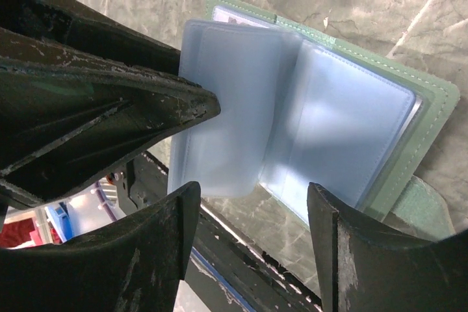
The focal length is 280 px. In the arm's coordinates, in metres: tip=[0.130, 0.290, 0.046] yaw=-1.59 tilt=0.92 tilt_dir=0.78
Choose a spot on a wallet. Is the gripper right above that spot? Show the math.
Wallet: pixel (323, 118)
Going straight down, the gripper lands at: (290, 174)
Offset right in the picture ≈ 0.022 m
Offset up in the picture ≈ 0.036 m
Picture right, in the arm's axes = (cos(yaw), sin(yaw)) = (cos(-1.59), sin(-1.59)) = (-0.019, -1.000)
Picture up, in the arm's axes = (-sin(yaw), cos(yaw)) = (1.000, -0.019)
Move = offset right · picture right + offset up · picture up = 0.022 · (-0.019, -1.000) + 0.036 · (1.000, -0.019) = (0.036, -0.023) m
Target = tip + move = (0.130, 0.290) + (0.036, -0.023) = (0.166, 0.267) m
Length of the move = √(0.036² + (-0.023)²) = 0.043 m
Lined up (within 0.02 m)? 0.043 ≥ 0.02, so no
